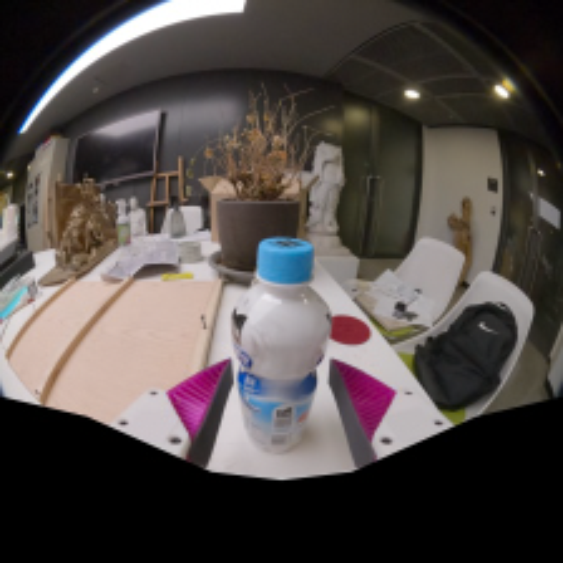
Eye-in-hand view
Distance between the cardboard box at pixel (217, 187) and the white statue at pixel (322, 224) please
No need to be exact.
160 cm
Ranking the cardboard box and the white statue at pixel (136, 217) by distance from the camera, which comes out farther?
The more distant is the white statue.
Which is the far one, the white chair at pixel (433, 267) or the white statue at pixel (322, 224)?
The white statue lies farther out.
